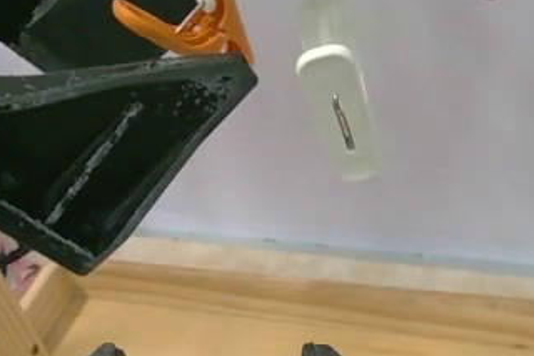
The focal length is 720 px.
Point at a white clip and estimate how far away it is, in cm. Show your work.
Position in the image: (326, 67)
Endpoints: (305, 90), (362, 78)
Size in the image = √((362 - 305)² + (90 - 78)²) = 58 px
Physical size ≈ 1.5 cm
Depth = focal length × physical size / size in the image = 720 × 1.5 / 58 = 18.6 cm
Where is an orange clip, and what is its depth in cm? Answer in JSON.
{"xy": [207, 34], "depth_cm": 23.8}
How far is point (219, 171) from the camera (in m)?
0.78
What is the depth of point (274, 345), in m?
0.67
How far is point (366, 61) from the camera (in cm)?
62.8
